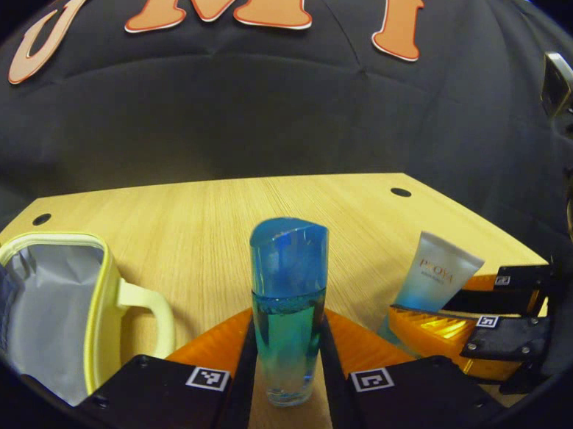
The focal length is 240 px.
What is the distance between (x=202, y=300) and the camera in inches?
9.19

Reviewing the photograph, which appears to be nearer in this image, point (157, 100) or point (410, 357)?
point (410, 357)

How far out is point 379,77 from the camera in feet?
1.43

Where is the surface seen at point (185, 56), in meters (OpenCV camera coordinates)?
(-0.191, -0.334, 0.314)

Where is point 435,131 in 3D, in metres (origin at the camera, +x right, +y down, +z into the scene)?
(0.471, -0.299, 0.596)

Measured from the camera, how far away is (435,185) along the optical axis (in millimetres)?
739

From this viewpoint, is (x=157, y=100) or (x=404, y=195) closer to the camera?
(x=157, y=100)

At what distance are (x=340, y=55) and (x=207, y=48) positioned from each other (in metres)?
0.28

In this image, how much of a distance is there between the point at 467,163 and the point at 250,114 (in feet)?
2.64

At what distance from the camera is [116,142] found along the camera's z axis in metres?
0.38

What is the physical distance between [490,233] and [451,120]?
0.46 m

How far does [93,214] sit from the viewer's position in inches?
13.94

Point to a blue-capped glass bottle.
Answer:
[289, 307]

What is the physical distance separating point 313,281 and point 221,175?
463mm

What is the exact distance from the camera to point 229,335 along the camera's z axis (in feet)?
0.35

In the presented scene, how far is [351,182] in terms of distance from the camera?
56.5 cm

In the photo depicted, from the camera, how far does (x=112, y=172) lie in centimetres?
42.6

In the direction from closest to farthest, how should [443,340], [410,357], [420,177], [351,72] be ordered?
1. [410,357]
2. [443,340]
3. [351,72]
4. [420,177]

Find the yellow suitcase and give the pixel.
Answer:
(48,300)

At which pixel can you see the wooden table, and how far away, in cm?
(189, 219), 37.5 cm
